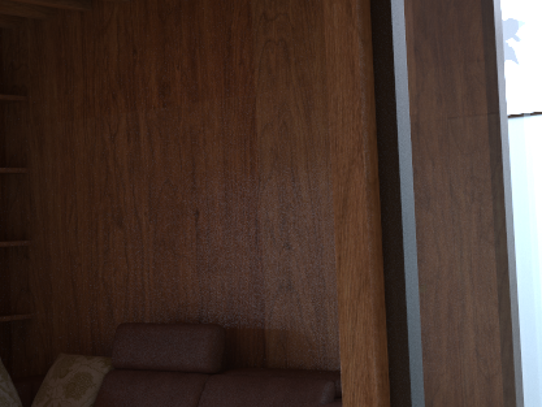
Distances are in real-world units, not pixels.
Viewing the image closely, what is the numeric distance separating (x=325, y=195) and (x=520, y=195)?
235 cm

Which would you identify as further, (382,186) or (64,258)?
(64,258)

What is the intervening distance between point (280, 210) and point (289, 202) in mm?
61

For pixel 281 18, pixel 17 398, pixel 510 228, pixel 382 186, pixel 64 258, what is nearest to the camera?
pixel 510 228

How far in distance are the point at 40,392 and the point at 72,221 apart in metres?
0.89

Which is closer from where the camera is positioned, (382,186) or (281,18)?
(382,186)

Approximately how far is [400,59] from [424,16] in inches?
4.6

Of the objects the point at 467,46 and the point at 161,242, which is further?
the point at 161,242

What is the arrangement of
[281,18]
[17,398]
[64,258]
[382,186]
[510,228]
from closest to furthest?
1. [510,228]
2. [382,186]
3. [281,18]
4. [17,398]
5. [64,258]

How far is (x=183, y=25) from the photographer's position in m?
5.38

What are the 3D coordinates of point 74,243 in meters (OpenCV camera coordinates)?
(-0.99, 0.20, 5.89)

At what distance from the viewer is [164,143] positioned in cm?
547

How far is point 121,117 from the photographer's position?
18.6 feet

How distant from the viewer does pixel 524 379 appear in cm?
252

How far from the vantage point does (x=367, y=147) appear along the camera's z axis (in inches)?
106

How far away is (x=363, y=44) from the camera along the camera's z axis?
2.72 m

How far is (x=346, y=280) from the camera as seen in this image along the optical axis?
2.73 metres

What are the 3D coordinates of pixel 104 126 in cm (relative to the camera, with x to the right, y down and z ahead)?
(-82, -38, 574)

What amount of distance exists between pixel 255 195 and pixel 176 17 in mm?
968

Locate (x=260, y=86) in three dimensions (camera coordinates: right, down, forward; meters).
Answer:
(-0.04, -0.52, 5.08)

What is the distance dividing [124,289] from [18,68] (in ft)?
4.56

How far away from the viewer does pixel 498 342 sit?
2563mm

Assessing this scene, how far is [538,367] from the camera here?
250 centimetres
